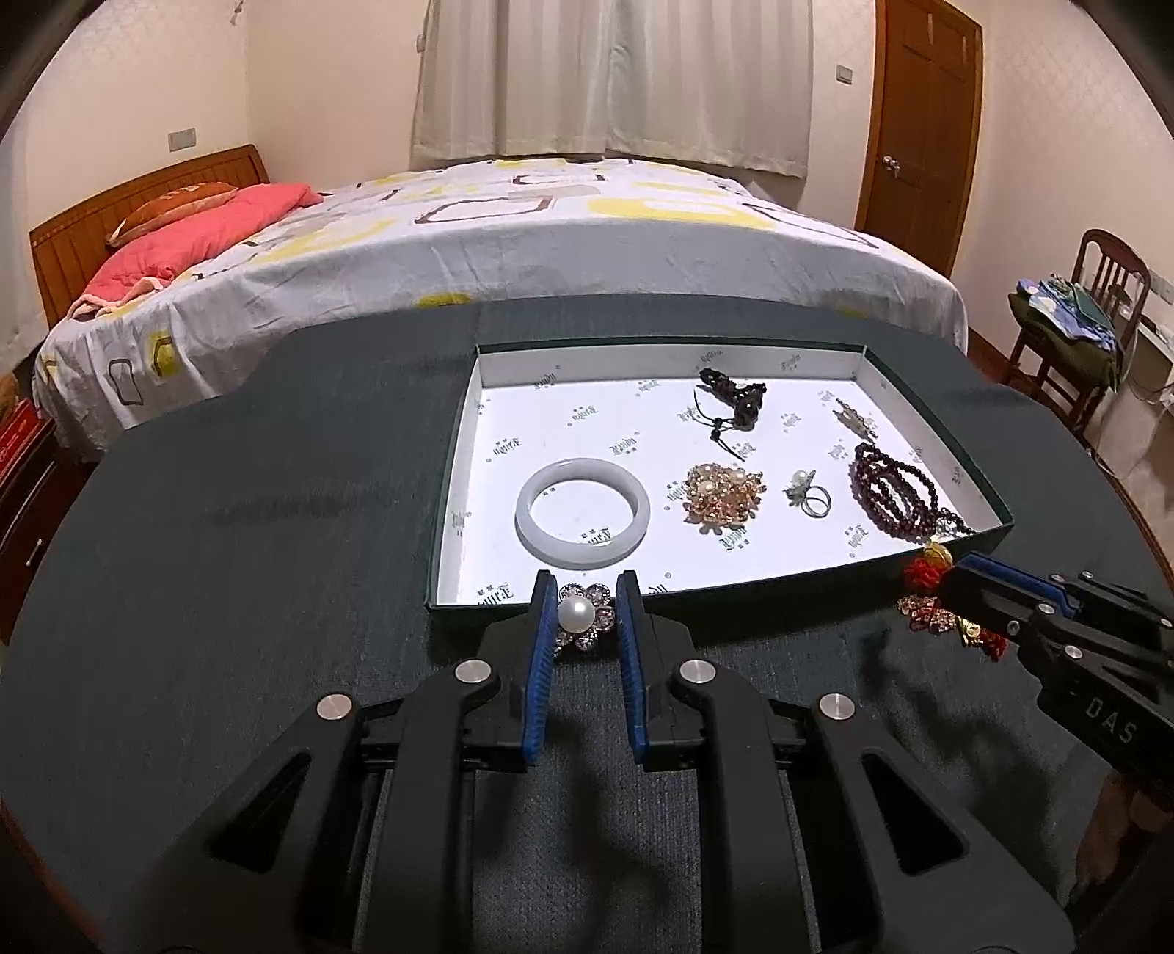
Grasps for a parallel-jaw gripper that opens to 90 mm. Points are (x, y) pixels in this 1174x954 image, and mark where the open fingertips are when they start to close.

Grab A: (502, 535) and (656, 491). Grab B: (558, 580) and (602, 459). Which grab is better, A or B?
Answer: A

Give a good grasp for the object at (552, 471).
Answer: [[497, 511], [667, 512]]

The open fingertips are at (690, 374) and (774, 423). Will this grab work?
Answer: No

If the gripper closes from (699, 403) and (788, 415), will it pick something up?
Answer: Yes

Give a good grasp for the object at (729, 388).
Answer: [[710, 400], [773, 408]]

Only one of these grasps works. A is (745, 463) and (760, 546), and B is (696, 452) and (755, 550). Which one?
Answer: A

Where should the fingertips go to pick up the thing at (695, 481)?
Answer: [[657, 484], [789, 510]]

